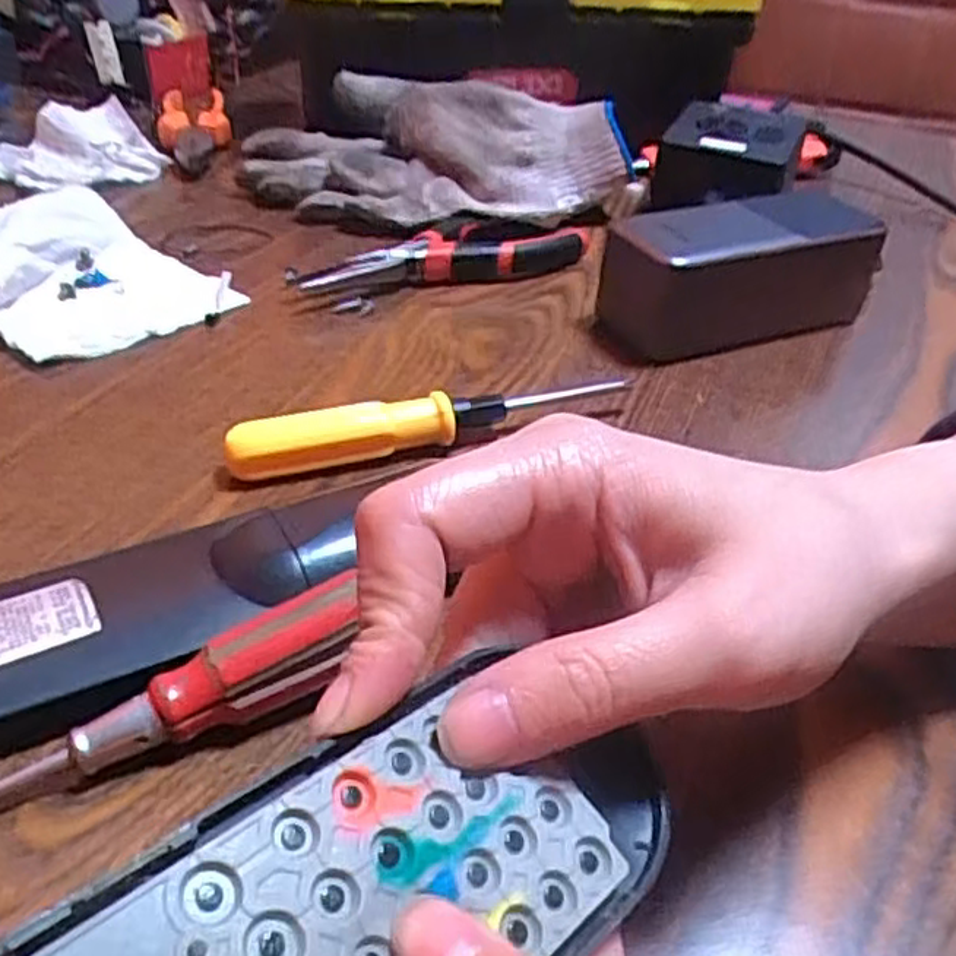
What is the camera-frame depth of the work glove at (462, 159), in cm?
55.4
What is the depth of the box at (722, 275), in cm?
43.8
